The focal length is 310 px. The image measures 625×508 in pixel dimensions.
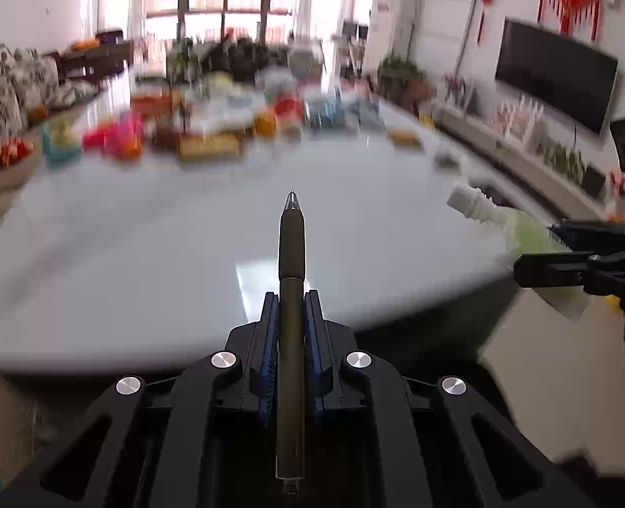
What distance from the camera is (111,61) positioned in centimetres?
211.6

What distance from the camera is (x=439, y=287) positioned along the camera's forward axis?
0.885ft

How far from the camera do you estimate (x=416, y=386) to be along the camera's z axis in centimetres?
7.7

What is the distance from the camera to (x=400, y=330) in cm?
24.9

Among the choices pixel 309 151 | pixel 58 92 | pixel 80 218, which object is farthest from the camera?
pixel 58 92

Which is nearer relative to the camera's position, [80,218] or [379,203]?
[80,218]

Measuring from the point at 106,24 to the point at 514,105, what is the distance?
502.4cm

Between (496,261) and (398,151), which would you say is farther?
(398,151)

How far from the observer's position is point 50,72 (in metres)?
1.400

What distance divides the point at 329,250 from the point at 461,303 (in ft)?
0.471

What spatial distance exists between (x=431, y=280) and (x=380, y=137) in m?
0.375

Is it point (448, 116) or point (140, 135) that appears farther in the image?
point (448, 116)

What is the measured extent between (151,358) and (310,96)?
641mm

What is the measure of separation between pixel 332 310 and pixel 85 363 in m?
0.190

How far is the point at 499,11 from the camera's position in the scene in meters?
1.790

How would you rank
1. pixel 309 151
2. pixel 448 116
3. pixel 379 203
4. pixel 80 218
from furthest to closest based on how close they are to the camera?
pixel 448 116 > pixel 309 151 > pixel 379 203 > pixel 80 218

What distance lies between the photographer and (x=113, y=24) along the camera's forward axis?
2.674 metres

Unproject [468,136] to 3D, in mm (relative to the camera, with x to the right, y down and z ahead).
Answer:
(1602, -1153, 2677)

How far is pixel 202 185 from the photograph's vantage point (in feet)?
1.127

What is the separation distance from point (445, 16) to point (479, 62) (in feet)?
2.467

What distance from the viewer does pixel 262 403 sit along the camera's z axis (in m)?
0.071

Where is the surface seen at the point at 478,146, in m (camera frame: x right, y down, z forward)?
(1.660, -1.017, 2.581)

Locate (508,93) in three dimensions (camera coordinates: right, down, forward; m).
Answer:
(1.826, -1.393, 2.097)
